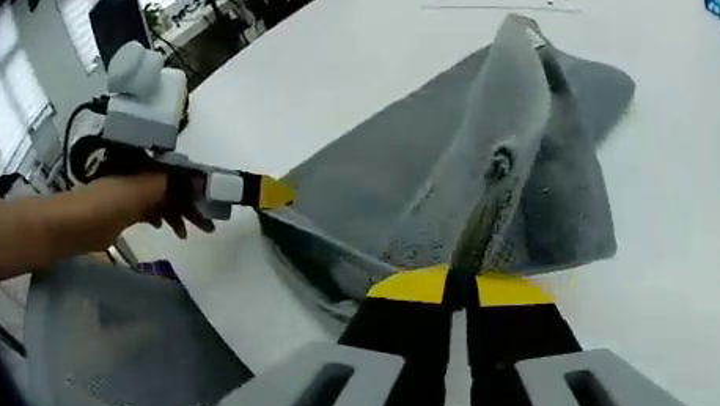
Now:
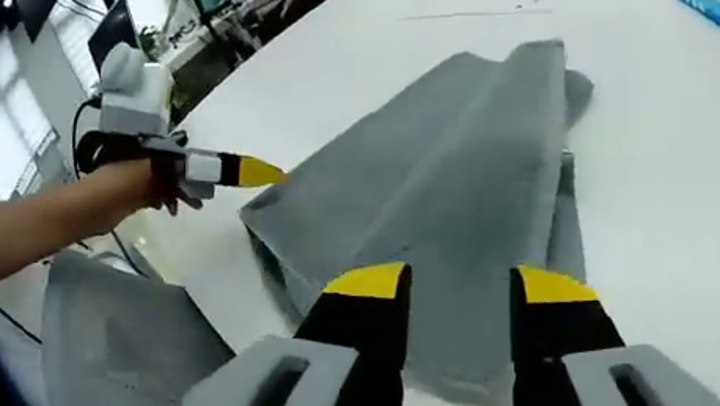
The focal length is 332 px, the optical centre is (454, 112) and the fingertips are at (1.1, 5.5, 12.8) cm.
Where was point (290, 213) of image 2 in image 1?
[303, 208]
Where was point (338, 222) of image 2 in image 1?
[359, 218]
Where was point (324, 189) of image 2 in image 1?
[343, 187]
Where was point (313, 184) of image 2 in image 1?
[330, 176]
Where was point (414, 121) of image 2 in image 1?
[441, 113]
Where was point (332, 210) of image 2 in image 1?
[351, 204]
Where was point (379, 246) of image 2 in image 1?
[405, 244]
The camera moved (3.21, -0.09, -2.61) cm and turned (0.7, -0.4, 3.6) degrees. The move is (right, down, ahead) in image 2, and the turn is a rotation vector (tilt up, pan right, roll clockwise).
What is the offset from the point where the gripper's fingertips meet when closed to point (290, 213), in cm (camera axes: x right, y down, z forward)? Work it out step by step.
In image 1: (303, 208)
Lens distortion: too large to triangulate
Depth ≈ 27.2 cm
Right of the camera ≈ -15.3 cm
Down from the camera ≈ 9.4 cm
Offset = (right, down, depth) − fingertips = (-15.3, 9.4, 27.2) − (1.1, 5.5, 12.8) = (-16.4, 3.9, 14.4) cm
Would closing now pinch that exact spot? no
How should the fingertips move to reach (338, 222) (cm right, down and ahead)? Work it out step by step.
In image 1: (359, 218)
Lens distortion: too large to triangulate
Depth ≈ 25.6 cm
Right of the camera ≈ -9.7 cm
Down from the camera ≈ 9.2 cm
Offset = (right, down, depth) − fingertips = (-9.7, 9.2, 25.6) − (1.1, 5.5, 12.8) = (-10.8, 3.7, 12.8) cm
Would closing now pinch that exact spot? no
